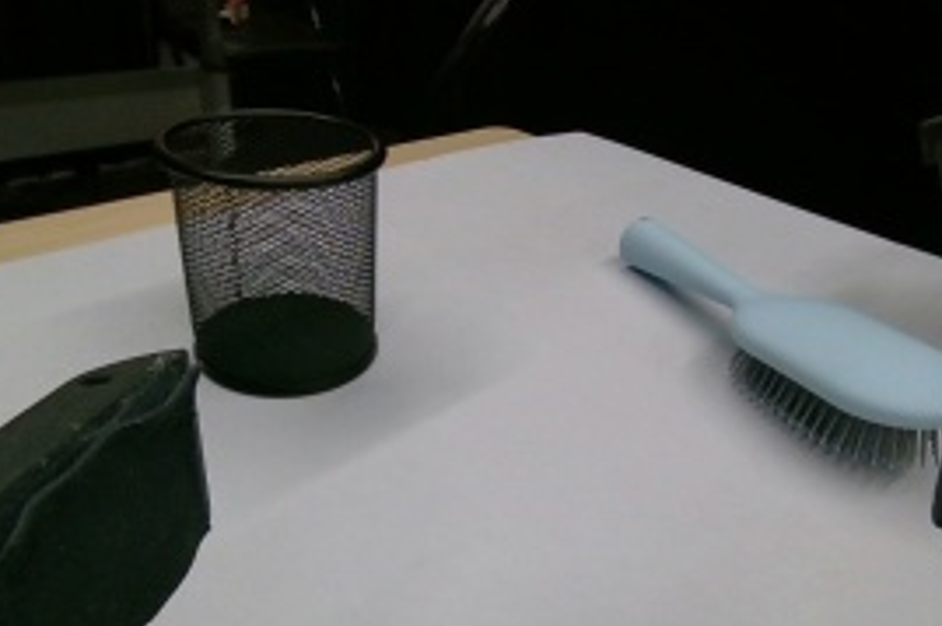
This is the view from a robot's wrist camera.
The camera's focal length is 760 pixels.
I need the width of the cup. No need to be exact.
Maybe 3 in.
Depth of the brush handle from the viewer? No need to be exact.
17 in.
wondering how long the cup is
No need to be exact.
I'd guess 5 in.
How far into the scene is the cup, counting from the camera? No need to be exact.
11 in from the camera.
